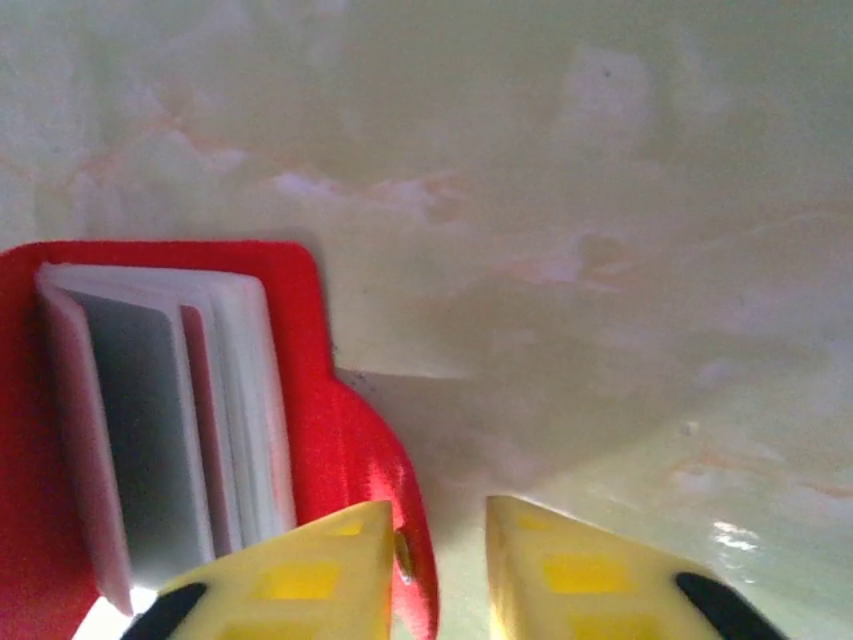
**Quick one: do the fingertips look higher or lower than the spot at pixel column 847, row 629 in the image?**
In the image, the fingertips appear higher than the spot at pixel column 847, row 629.

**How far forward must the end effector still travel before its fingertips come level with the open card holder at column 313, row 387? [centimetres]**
The forward offset of the open card holder at column 313, row 387 from the gripper's fingertips along the tool axis is 2.6 cm.

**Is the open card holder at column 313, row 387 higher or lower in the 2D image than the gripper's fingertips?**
In the 2D image, the open card holder at column 313, row 387 appears higher than the gripper's fingertips.

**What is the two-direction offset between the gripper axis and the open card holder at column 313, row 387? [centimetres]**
To center the open card holder at column 313, row 387 on the tool axis, the gripper moves 2.7 cm to the left and 1.2 cm up.

